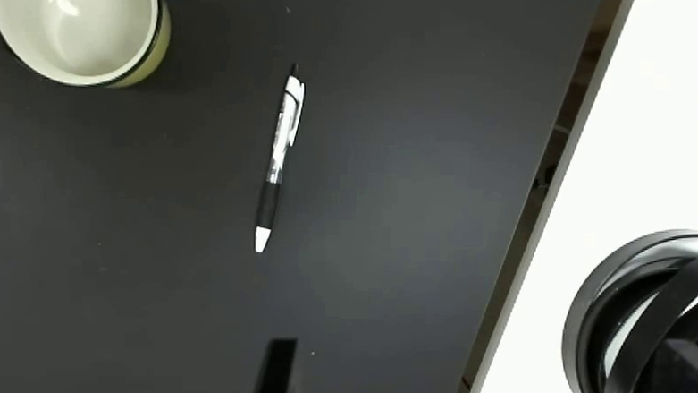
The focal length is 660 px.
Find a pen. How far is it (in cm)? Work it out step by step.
Position in the image: (296, 91)
Edge pixels: (258, 251), (297, 78)
Size in the image = sqrt((297 - 258)^2 + (251 - 78)^2) = 177 px
True size ≈ 13.1 cm
Distance from the camera = focal length * true size / size in the image = 660 * 13.1 / 177 = 48.8 cm
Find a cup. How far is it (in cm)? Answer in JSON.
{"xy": [78, 11], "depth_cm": 39.0}
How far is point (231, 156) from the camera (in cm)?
48.8
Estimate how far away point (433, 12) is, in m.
0.489
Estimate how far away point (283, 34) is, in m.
0.475
